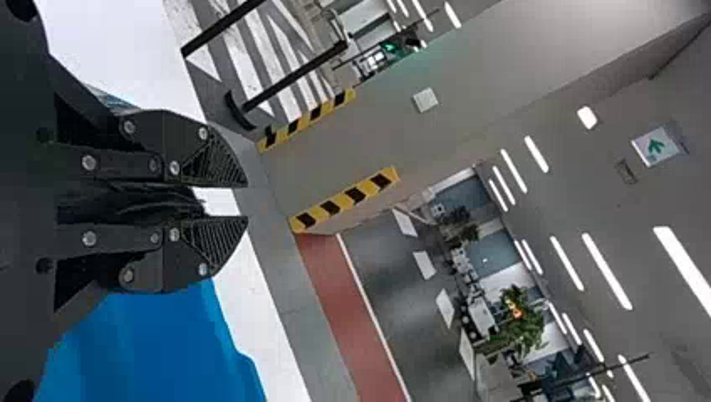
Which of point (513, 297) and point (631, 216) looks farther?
point (513, 297)

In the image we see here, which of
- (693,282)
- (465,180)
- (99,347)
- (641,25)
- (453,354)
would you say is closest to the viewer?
(99,347)

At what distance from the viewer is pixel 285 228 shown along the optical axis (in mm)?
2378

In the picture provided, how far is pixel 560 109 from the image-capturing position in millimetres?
2443

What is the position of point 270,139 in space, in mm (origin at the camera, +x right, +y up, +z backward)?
(-640, 423, -2580)

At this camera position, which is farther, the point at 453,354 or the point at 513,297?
the point at 513,297

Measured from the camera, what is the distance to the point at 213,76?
8.222 ft

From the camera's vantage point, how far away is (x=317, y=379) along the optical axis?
1872mm

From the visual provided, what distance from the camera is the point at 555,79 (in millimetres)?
2048

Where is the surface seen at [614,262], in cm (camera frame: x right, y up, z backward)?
(366.9, -91.1, -523.0)

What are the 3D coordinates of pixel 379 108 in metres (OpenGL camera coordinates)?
(0.121, 0.592, -2.357)

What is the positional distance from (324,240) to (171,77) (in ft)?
8.280

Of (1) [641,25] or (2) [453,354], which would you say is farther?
(2) [453,354]

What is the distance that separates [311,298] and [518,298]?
878.2cm

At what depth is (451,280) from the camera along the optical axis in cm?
1092.6

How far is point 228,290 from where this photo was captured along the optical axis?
1.268ft

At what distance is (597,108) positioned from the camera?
349.7 centimetres

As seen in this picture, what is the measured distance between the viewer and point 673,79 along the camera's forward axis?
241.5 centimetres

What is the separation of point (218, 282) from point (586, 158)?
4.885 meters

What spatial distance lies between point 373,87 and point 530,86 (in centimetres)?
95.3

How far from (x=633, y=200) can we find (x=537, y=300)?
7939mm

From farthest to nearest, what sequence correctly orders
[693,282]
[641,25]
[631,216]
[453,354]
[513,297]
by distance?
[513,297], [453,354], [631,216], [693,282], [641,25]

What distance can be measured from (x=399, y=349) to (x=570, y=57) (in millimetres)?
2724
